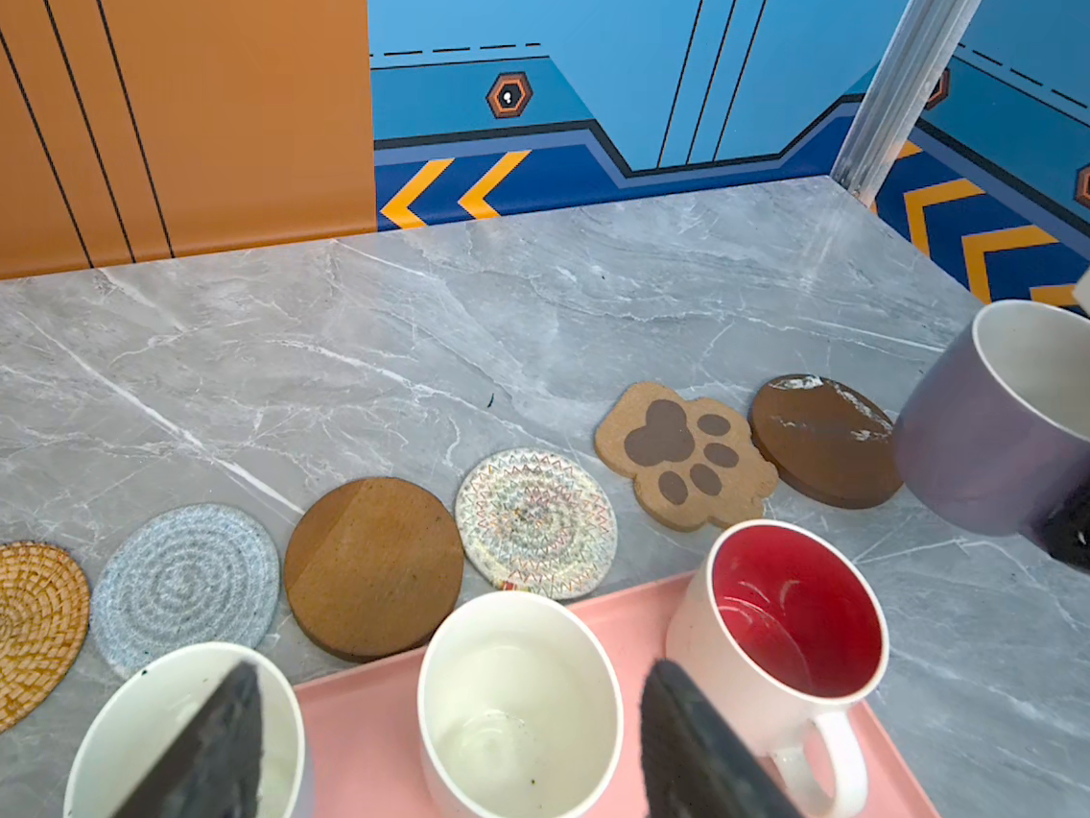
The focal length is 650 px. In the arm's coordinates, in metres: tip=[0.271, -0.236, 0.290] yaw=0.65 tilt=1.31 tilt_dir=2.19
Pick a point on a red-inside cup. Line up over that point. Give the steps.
Red-inside cup: at (793, 624)
Spot straight below the gripper: below the picture
Gap right in the picture ~ 0.215 m
Gap up in the picture ~ 0.128 m
Picture right, in the arm's axes = (cos(yaw), sin(yaw)) = (cos(0.65), sin(0.65)) = (0.796, 0.605)
Picture up, in the arm's axes = (-sin(yaw), cos(yaw)) = (-0.605, 0.796)
Move = gap right * picture right + gap up * picture up = 0.215 * (0.796, 0.605) + 0.128 * (-0.605, 0.796) = (0.094, 0.232) m
Target = tip + move = (0.271, -0.236) + (0.094, 0.232) = (0.365, -0.004) m
Length of the move = sqrt(0.094**2 + 0.232**2) = 0.250 m
Lined up before the move (within 0.02 m)? 0.250 >= 0.02, so no
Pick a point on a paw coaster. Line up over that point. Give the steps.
Paw coaster: at (682, 454)
Spot straight below the gripper: below the picture
Gap right in the picture ~ 0.192 m
Gap up in the picture ~ 0.253 m
Picture right, in the arm's axes = (cos(yaw), sin(yaw)) = (cos(0.65), sin(0.65)) = (0.796, 0.605)
Picture up, in the arm's axes = (-sin(yaw), cos(yaw)) = (-0.605, 0.796)
Move = gap right * picture right + gap up * picture up = 0.192 * (0.796, 0.605) + 0.253 * (-0.605, 0.796) = (0.000, 0.318) m
Target = tip + move = (0.271, -0.236) + (0.000, 0.318) = (0.271, 0.082) m
Length of the move = sqrt(0.000**2 + 0.318**2) = 0.318 m
Lined up before the move (within 0.02 m)? 0.318 >= 0.02, so no
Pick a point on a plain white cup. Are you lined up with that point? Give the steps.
Plain white cup: at (519, 715)
Spot straight below the gripper: below the picture
Gap right in the picture ~ 0.058 m
Gap up in the picture ~ 0.086 m
Picture right, in the arm's axes = (cos(yaw), sin(yaw)) = (cos(0.65), sin(0.65)) = (0.796, 0.605)
Picture up, in the arm's axes = (-sin(yaw), cos(yaw)) = (-0.605, 0.796)
Move = gap right * picture right + gap up * picture up = 0.058 * (0.796, 0.605) + 0.086 * (-0.605, 0.796) = (-0.006, 0.104) m
Target = tip + move = (0.271, -0.236) + (-0.006, 0.104) = (0.265, -0.132) m
Length of the move = sqrt((-0.006)**2 + 0.104**2) = 0.104 m
Lined up (within 0.02 m)? 0.104 >= 0.02, so no
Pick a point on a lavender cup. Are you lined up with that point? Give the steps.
Lavender cup: at (1002, 425)
Spot straight below the gripper: below the picture
Gap right in the picture ~ 0.265 m
Gap up in the picture ~ 0.153 m
Picture right, in the arm's axes = (cos(yaw), sin(yaw)) = (cos(0.65), sin(0.65)) = (0.796, 0.605)
Picture up, in the arm's axes = (-sin(yaw), cos(yaw)) = (-0.605, 0.796)
Move = gap right * picture right + gap up * picture up = 0.265 * (0.796, 0.605) + 0.153 * (-0.605, 0.796) = (0.118, 0.282) m
Target = tip + move = (0.271, -0.236) + (0.118, 0.282) = (0.389, 0.046) m
Length of the move = sqrt(0.118**2 + 0.282**2) = 0.306 m
Lined up (within 0.02 m)? 0.306 >= 0.02, so no
